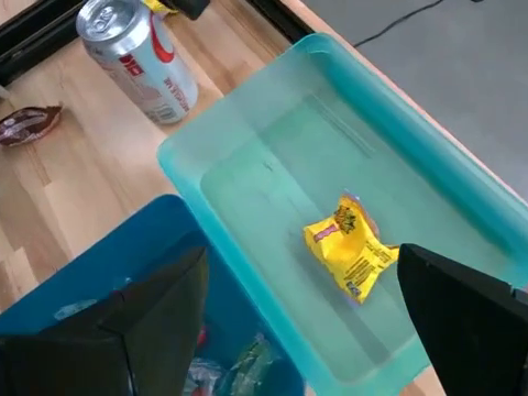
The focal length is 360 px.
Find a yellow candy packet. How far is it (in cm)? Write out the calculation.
Location: (341, 240)
Edge pixels: (328, 218), (376, 276)
Apparent size = √((376 − 328)² + (276 − 218)²) = 75 px
Real size ≈ 6.2 cm
Distance = focal length × real size ÷ apparent size = 360 × 6.2 ÷ 75 = 29.8 cm
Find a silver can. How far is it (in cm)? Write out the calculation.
Location: (121, 31)
Edge pixels: (114, 79), (166, 32)
Apparent size = √((166 − 114)² + (79 − 32)²) = 70 px
Real size ≈ 6.0 cm
Distance = focal length × real size ÷ apparent size = 360 × 6.0 ÷ 70 = 30.9 cm
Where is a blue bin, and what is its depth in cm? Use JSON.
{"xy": [155, 235], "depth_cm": 31.7}
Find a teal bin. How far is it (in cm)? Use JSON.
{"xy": [312, 135], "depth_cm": 35.6}
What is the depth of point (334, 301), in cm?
30.2
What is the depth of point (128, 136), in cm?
39.5
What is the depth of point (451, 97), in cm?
127.7
